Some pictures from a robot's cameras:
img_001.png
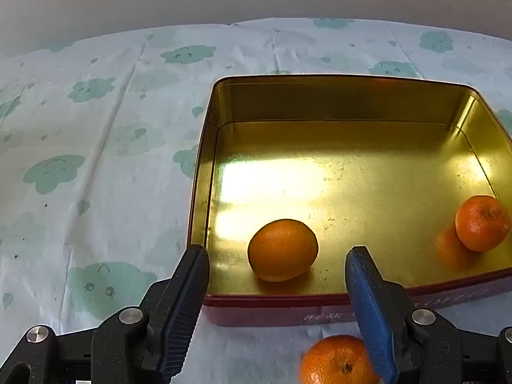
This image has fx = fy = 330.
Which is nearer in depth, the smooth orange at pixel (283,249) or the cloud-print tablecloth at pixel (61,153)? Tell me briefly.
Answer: Closer: the smooth orange
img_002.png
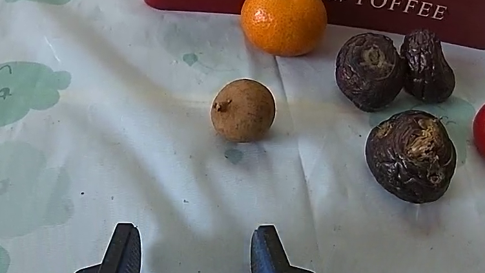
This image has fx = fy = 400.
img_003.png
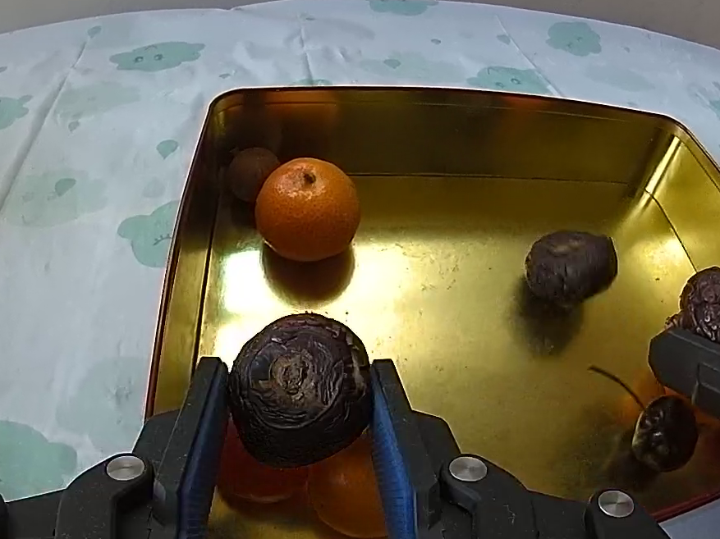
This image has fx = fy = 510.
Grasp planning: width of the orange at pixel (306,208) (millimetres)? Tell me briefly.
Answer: Approximately 41 mm.
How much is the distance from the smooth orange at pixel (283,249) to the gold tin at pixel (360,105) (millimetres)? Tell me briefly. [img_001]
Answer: I'd say 154 mm.
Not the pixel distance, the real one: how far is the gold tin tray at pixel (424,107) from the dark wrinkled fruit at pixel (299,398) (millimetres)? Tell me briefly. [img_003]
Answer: 152 mm or so.
